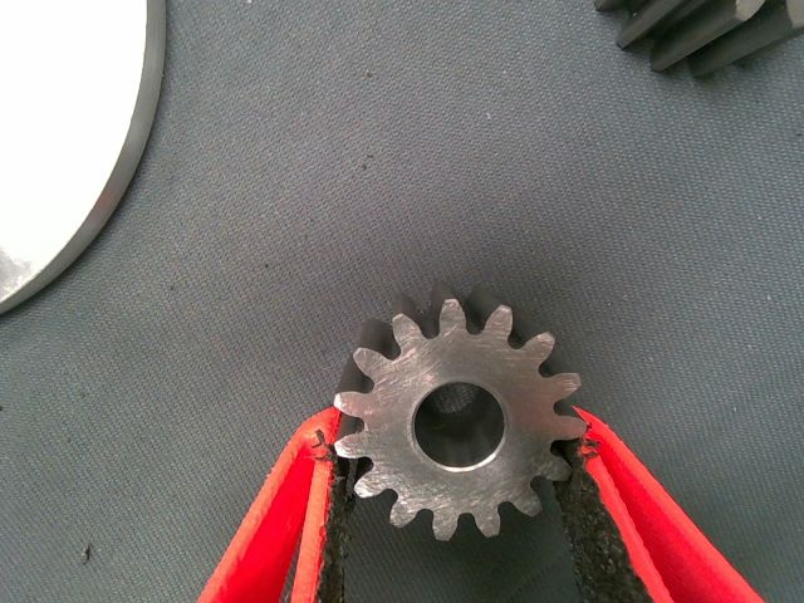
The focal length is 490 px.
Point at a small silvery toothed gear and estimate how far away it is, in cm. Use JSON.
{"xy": [470, 459], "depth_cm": 8.0}
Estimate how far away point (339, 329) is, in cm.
10.2
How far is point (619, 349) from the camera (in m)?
0.10
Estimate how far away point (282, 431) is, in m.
0.10
